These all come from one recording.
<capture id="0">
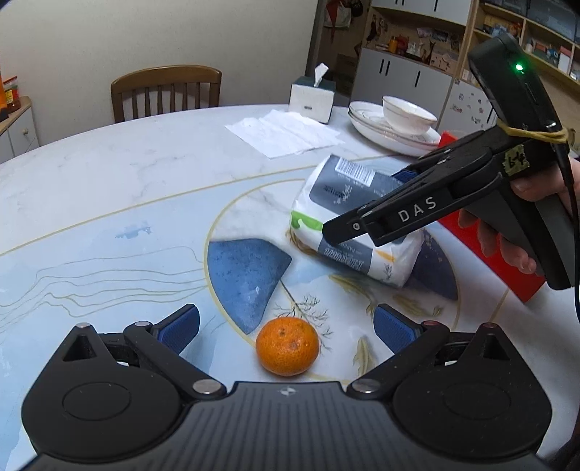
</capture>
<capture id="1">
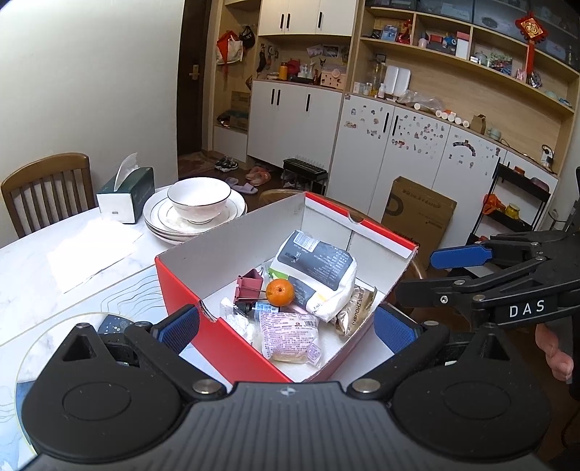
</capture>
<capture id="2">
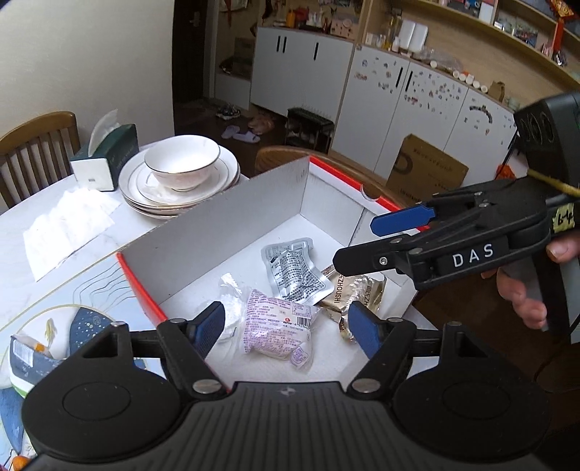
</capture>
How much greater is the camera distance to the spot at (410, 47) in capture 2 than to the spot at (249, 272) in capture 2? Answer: The extra depth of the spot at (410, 47) in capture 2 over the spot at (249, 272) in capture 2 is 1053 mm.
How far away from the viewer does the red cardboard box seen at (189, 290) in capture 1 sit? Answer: The range from the camera to the red cardboard box seen at (189, 290) in capture 1 is 239 mm.
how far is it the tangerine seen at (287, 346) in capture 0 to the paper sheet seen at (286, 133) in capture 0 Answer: The Euclidean distance from the tangerine seen at (287, 346) in capture 0 to the paper sheet seen at (286, 133) in capture 0 measures 375 mm.
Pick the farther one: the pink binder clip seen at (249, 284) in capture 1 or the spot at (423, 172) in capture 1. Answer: Given the pink binder clip seen at (249, 284) in capture 1 and the spot at (423, 172) in capture 1, the farther one from the lens is the spot at (423, 172) in capture 1.
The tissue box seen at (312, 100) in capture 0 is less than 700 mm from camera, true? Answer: Yep.
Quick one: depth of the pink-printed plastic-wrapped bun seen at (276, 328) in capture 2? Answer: Measured from the camera, the pink-printed plastic-wrapped bun seen at (276, 328) in capture 2 is 243 mm away.
